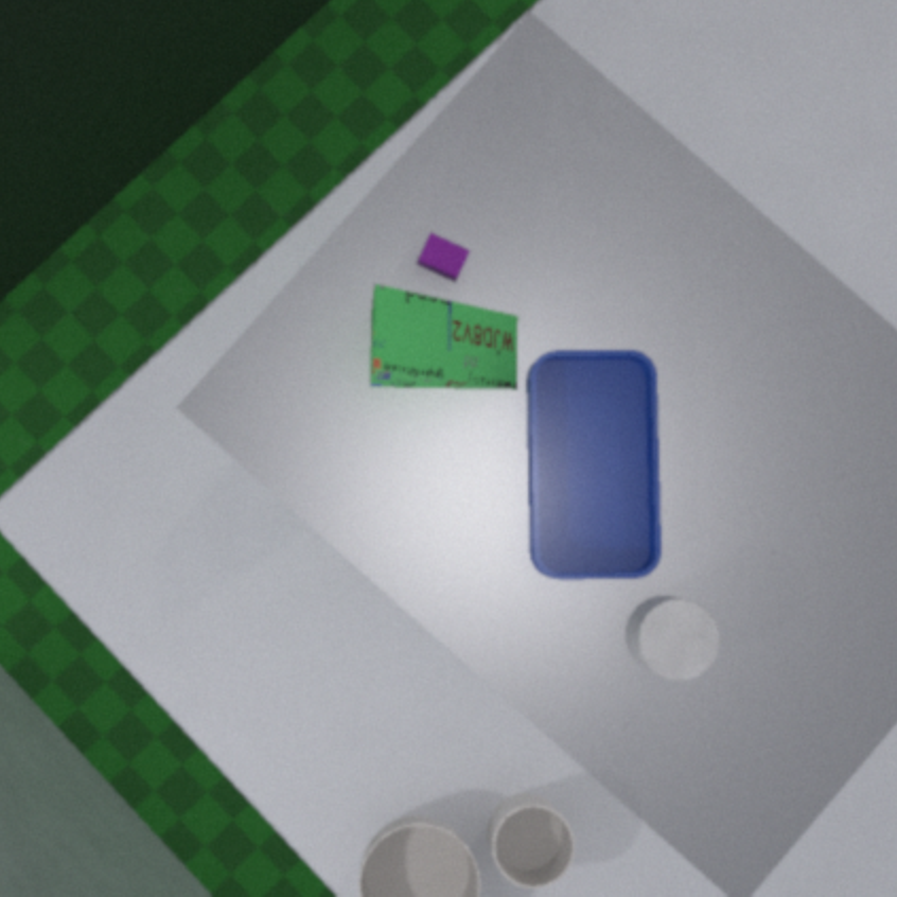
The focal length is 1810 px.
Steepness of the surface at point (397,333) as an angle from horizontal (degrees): 56°
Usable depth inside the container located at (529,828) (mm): 47 mm
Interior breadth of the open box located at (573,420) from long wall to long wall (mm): 73 mm
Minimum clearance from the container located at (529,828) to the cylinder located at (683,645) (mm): 103 mm
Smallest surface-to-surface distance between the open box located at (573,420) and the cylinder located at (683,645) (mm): 16 mm
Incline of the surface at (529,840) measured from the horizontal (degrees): 0°
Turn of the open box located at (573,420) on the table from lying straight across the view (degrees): 89°
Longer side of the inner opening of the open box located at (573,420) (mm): 137 mm
